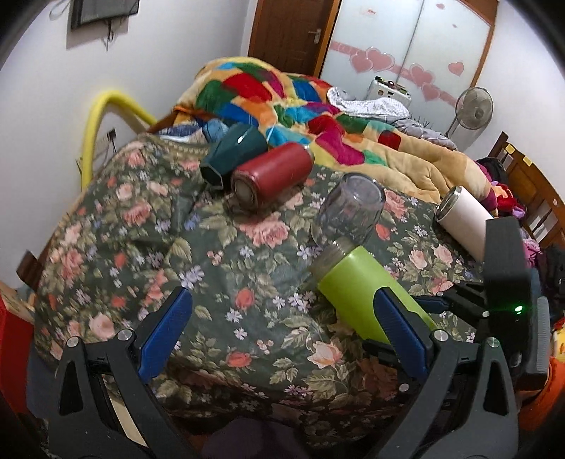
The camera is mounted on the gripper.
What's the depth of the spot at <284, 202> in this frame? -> 298 millimetres
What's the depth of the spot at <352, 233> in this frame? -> 222 millimetres
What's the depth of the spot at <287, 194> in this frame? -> 309 millimetres
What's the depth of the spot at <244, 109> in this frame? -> 553 millimetres
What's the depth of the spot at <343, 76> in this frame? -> 1624 millimetres
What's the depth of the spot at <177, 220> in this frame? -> 286 millimetres
